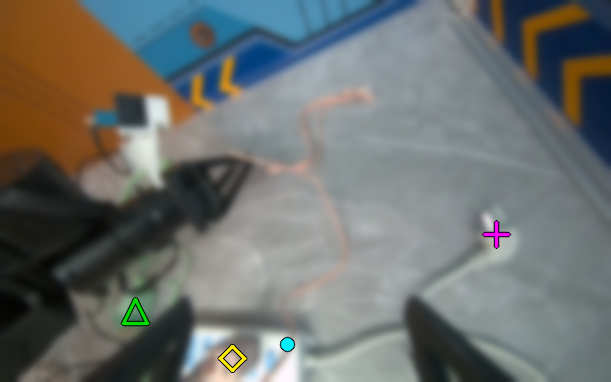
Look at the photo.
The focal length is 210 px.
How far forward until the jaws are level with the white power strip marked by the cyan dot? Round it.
approximately 8 centimetres
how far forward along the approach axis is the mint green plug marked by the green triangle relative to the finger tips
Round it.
approximately 15 centimetres
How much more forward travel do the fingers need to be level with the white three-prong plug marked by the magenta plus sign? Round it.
approximately 11 centimetres
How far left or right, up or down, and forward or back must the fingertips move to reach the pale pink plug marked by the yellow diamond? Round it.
7 centimetres to the left, then 15 centimetres down, then 6 centimetres forward
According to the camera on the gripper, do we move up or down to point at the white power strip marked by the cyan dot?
down
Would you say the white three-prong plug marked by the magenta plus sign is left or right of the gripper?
right
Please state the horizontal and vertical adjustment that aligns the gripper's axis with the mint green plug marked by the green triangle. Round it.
26 centimetres to the left, then 23 centimetres down
